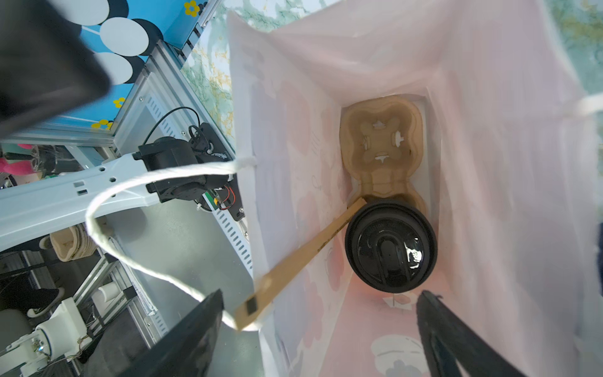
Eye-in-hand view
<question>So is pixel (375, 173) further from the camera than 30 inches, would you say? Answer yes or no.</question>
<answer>No</answer>
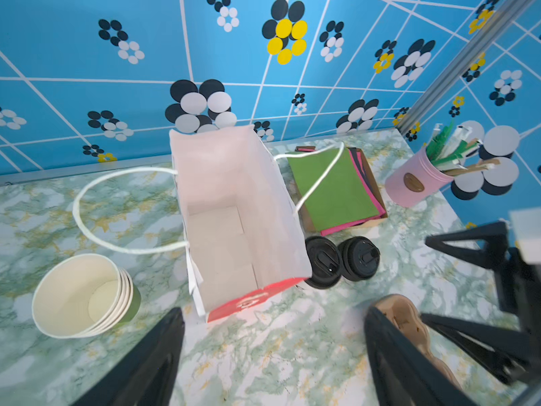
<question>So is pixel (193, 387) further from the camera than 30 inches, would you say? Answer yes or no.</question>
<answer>No</answer>
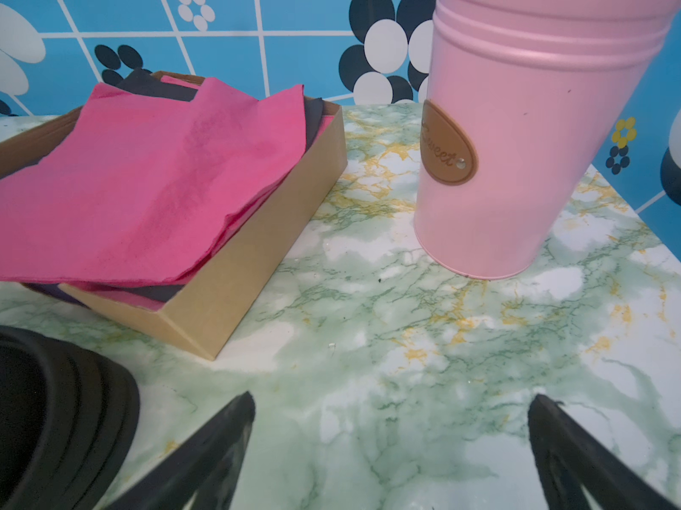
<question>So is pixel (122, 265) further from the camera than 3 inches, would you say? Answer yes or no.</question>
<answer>Yes</answer>
